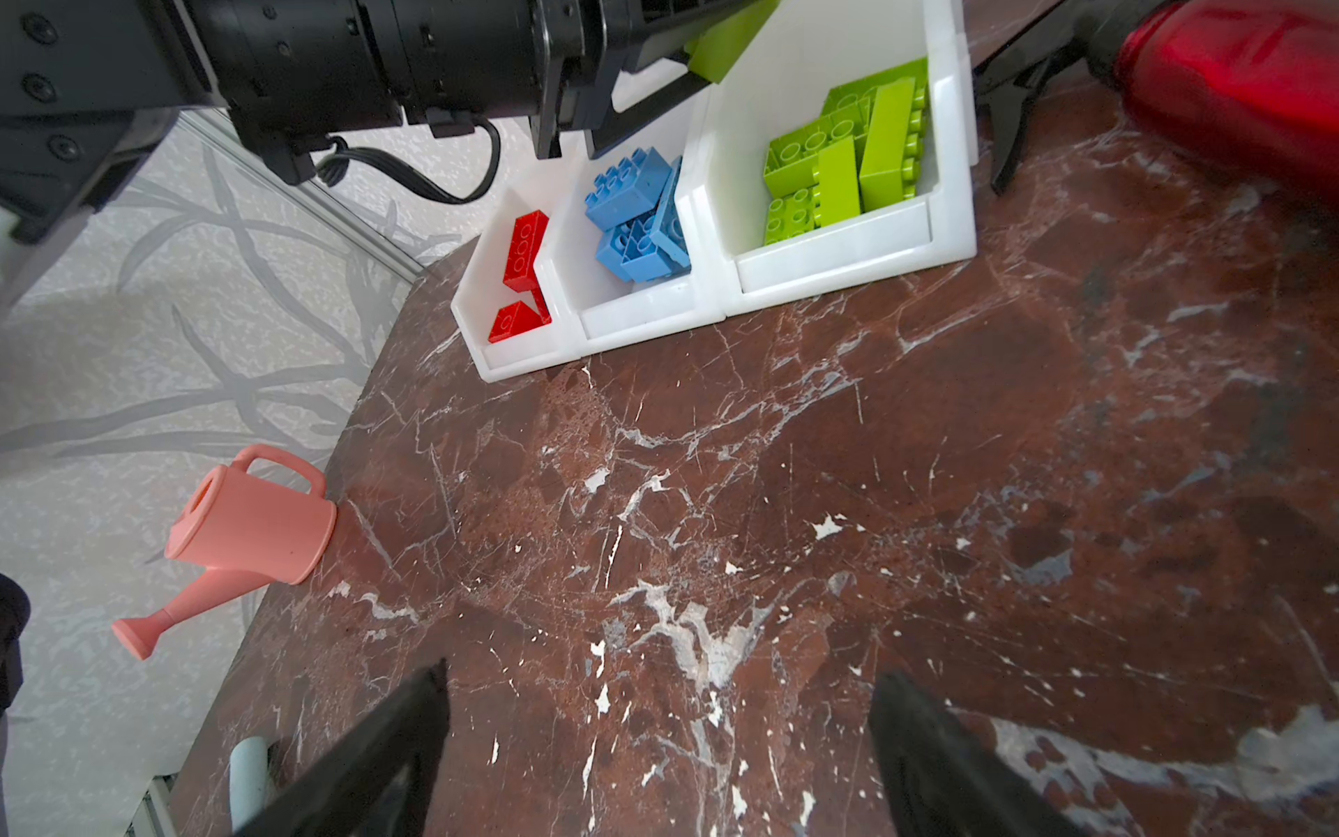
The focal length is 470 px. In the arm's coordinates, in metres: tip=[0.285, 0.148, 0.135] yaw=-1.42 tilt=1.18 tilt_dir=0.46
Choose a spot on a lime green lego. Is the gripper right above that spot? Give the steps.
Lime green lego: at (890, 169)
Where the gripper would land: (845, 728)
Offset right in the image ≈ 0.087 m
Offset up in the image ≈ 0.216 m
Image right, in the arm's axes = (cos(yaw), sin(yaw)) = (cos(-1.42), sin(-1.42)) = (0.150, -0.989)
Image up, in the arm's axes = (-sin(yaw), cos(yaw)) = (0.989, 0.150)
Move = offset right × image right + offset up × image up = 0.087 × (0.150, -0.989) + 0.216 × (0.989, 0.150) = (0.227, -0.054) m
New position = tip + move = (0.285, 0.148) + (0.227, -0.054) = (0.512, 0.094) m
Distance to move = √(0.227² + (-0.054)²) = 0.233 m
Lined up (within 0.02 m)? 0.233 ≥ 0.02, so no
